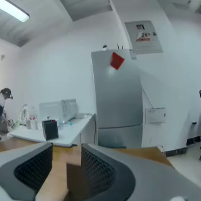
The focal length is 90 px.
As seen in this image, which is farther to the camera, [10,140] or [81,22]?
[81,22]

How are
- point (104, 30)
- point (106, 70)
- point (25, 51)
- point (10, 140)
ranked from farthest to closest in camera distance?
point (25, 51)
point (104, 30)
point (106, 70)
point (10, 140)

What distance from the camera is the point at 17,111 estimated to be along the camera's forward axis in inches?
69.18

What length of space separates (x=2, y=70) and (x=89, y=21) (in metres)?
3.078

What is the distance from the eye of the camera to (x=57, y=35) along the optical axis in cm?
159.5

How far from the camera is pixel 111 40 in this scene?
4.937 ft

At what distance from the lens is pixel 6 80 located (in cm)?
178.8

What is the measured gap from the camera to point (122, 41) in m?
1.492

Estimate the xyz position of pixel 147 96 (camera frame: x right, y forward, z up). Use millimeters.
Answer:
(656, 1313, 52)

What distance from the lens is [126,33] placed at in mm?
1290

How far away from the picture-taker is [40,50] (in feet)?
5.396

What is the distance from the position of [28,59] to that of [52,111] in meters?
1.896

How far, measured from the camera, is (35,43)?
1.653 m

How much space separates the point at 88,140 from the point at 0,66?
3.710 metres

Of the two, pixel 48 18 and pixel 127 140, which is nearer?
pixel 127 140

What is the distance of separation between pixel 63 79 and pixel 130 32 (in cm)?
139.0

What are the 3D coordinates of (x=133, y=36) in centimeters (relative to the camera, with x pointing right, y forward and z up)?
(55.8, 128.4, 92.6)

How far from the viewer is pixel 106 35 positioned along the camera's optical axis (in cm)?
150.8

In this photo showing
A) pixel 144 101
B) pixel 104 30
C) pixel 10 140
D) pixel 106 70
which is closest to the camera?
pixel 10 140

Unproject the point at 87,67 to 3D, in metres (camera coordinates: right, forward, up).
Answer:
(-0.204, 1.556, 0.578)

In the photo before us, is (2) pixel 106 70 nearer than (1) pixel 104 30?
Yes

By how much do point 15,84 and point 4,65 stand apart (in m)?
1.083

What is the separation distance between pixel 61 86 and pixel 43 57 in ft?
2.831
